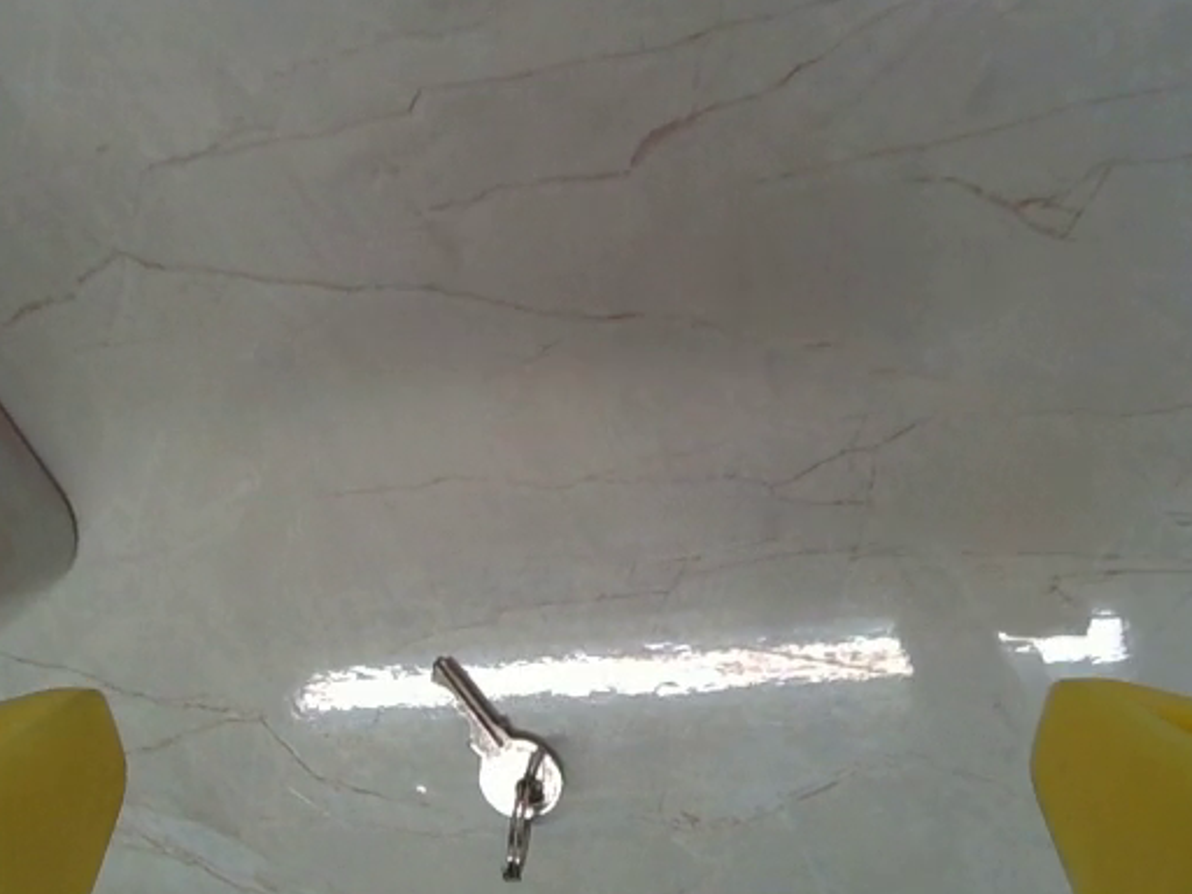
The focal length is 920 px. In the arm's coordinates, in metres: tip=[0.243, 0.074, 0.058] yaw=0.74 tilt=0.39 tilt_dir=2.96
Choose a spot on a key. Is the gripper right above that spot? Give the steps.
Key: at (501, 757)
Spot straight below the gripper: (650, 566)
Gap right in the picture ≈ -0.025 m
Gap up in the picture ≈ -0.036 m
Picture right, in the arm's axes = (cos(yaw), sin(yaw)) = (cos(0.74), sin(0.74)) = (0.738, 0.674)
Picture up, in the arm's axes = (-sin(yaw), cos(yaw)) = (-0.674, 0.738)
Move = gap right · picture right + gap up · picture up = -0.025 · (0.738, 0.674) + (-0.036) · (-0.674, 0.738) = (0.006, -0.043) m
Target = tip + move = (0.243, 0.074) + (0.006, -0.043) = (0.249, 0.031) m
Distance to move = √(0.006² + (-0.043)²) = 0.043 m
Lined up (within 0.02 m)? 0.043 ≥ 0.02, so no
